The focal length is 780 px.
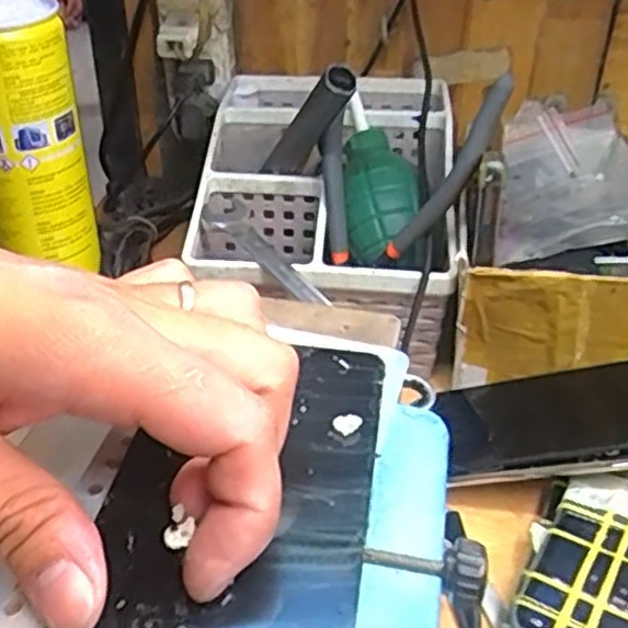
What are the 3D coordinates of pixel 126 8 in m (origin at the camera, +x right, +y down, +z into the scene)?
(-0.136, -0.221, 0.552)

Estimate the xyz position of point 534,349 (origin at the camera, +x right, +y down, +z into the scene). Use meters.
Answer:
(0.113, 0.018, 0.415)

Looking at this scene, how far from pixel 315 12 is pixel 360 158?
5.78 inches

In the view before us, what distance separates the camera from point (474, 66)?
1.805 ft

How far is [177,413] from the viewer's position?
181mm

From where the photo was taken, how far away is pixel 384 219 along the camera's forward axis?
44.1cm

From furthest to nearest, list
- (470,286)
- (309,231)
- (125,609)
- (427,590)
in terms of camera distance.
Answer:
(309,231) → (470,286) → (427,590) → (125,609)

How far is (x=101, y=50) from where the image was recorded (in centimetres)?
57.8

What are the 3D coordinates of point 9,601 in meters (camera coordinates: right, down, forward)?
(-0.076, 0.071, 0.191)

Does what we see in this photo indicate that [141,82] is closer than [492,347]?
No

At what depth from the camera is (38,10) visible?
387 millimetres

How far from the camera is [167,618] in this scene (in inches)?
7.42

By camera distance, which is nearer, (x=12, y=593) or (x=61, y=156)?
(x=12, y=593)

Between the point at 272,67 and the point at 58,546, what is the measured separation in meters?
0.46

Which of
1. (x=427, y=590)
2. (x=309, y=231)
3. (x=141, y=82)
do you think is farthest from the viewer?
(x=141, y=82)

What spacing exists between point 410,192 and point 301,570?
0.915 ft

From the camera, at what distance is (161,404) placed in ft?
0.59

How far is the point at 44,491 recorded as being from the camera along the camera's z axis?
0.614 feet

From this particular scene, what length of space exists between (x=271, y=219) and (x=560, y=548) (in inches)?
9.75

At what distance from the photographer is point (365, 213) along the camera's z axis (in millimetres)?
444

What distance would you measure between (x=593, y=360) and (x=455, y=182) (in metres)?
0.12

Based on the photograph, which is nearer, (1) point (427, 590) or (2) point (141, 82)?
(1) point (427, 590)

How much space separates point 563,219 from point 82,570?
13.72 inches
